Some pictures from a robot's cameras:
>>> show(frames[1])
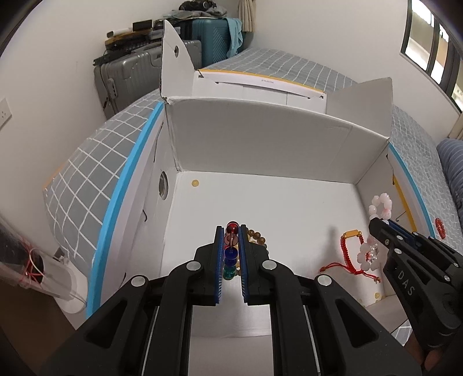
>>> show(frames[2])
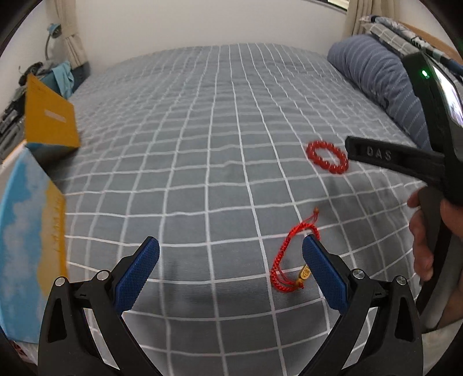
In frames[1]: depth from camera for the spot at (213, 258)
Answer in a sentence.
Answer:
The z-distance from the camera to the spot at (213, 258) is 0.083 m.
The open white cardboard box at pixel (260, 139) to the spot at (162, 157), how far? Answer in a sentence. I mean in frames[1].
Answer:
The actual distance between the open white cardboard box at pixel (260, 139) and the spot at (162, 157) is close to 0.119 m.
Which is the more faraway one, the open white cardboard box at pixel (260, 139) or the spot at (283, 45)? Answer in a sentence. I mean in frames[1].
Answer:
Looking at the open white cardboard box at pixel (260, 139) and the spot at (283, 45), the one further back is the spot at (283, 45).
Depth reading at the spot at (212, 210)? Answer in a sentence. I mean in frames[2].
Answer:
The spot at (212, 210) appears at a camera distance of 0.189 m.
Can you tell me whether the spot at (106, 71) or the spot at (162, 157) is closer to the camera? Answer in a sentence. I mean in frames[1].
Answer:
Between the spot at (106, 71) and the spot at (162, 157), the one more in the foreground is the spot at (162, 157).
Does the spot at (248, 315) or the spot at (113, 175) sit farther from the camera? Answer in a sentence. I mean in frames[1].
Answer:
From the camera's viewpoint, the farther of the spot at (248, 315) and the spot at (113, 175) is the spot at (113, 175).
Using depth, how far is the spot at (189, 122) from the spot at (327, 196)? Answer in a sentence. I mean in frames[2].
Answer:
A straight line from the spot at (189, 122) to the spot at (327, 196) would be 0.270 m long.
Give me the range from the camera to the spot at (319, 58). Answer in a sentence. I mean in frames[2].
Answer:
The spot at (319, 58) sits 0.687 m from the camera.
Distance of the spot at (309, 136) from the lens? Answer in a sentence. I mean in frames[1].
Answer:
Relative to the camera, the spot at (309, 136) sits at a depth of 0.207 m.
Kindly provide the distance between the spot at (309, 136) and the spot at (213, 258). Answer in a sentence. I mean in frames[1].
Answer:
distance from the spot at (309, 136) to the spot at (213, 258) is roughly 0.196 m
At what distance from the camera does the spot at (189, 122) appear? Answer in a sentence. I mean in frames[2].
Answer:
The distance between the lens and the spot at (189, 122) is 0.318 m.
